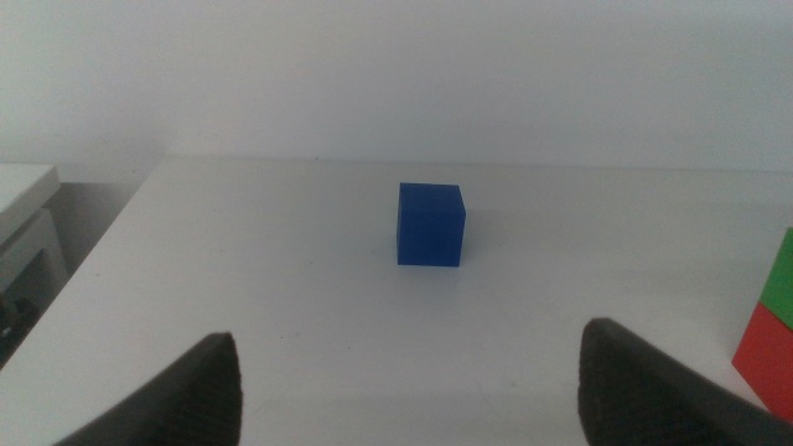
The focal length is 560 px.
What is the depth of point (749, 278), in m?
0.463
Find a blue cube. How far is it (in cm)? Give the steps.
Pixel: (430, 223)
Opposite edges: (429, 265), (432, 185)
Size in pixels = sqrt((432 - 429)**2 + (265 - 185)**2) = 80 px
True size ~ 6.8 cm
Depth = focal length * true size / size in pixels = 560 * 6.8 / 80 = 47.6 cm
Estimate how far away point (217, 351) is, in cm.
10.5
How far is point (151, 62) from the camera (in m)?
0.591
